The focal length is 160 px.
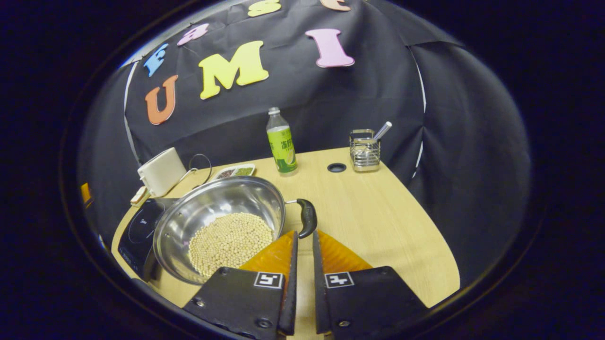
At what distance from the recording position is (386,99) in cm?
56.3

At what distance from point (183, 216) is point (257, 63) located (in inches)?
27.89

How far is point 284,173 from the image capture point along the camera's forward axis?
1.432 feet

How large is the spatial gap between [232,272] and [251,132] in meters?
0.685

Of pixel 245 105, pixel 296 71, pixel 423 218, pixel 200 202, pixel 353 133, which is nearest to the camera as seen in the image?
pixel 423 218

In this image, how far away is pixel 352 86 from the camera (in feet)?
1.799

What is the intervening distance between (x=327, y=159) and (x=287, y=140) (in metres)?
0.175

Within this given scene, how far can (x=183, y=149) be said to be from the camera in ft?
2.133

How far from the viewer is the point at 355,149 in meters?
0.381

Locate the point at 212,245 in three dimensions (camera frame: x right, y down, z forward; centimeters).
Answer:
(-16.7, 15.0, 21.4)

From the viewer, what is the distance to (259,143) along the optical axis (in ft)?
2.242

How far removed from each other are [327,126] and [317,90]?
193 mm

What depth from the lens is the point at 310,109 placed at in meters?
0.611

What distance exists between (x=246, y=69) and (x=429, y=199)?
1.251 m

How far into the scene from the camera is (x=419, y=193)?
76.8 centimetres

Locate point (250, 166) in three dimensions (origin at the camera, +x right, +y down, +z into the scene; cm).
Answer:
(-18.9, -2.7, 52.0)

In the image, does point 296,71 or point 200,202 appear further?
point 296,71

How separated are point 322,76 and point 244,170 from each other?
21.51 inches

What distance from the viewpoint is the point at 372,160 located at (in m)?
0.379

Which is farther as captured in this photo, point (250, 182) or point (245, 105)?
point (245, 105)

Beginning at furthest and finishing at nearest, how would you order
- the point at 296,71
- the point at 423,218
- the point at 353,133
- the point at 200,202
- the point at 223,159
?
the point at 223,159, the point at 296,71, the point at 353,133, the point at 200,202, the point at 423,218

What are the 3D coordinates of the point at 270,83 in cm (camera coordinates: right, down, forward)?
(-14.4, -44.3, 54.2)

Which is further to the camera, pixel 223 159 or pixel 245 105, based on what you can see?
pixel 223 159
